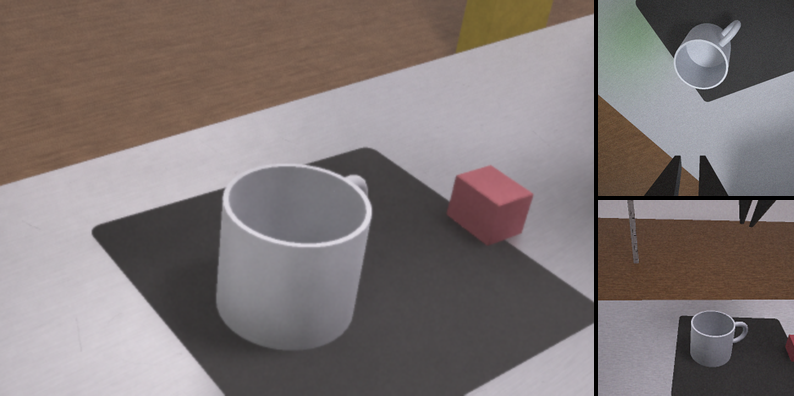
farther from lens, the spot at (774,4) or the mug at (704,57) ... The mug at (704,57).
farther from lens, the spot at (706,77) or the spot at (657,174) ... The spot at (657,174).
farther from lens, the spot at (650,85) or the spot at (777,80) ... The spot at (650,85).
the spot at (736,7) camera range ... 30 cm.
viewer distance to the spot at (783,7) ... 28 cm.
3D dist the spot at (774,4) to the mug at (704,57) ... 14 cm.
